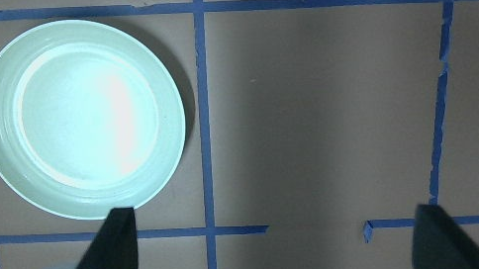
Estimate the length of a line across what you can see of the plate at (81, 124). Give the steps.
Real size: about 20.0 cm
Edges: (81, 21), (81, 219)
Size in pixels = 219 - 21 = 198 px
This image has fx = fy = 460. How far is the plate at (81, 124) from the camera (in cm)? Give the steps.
Distance = focal length * real size / size in pixels = 460 * 20.0 / 198 = 46.5 cm
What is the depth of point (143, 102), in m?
0.46
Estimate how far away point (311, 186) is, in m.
0.49
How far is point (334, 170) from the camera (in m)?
0.49
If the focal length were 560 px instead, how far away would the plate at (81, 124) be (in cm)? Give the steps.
Distance = focal length * real size / size in pixels = 560 * 20.0 / 198 = 56.6 cm
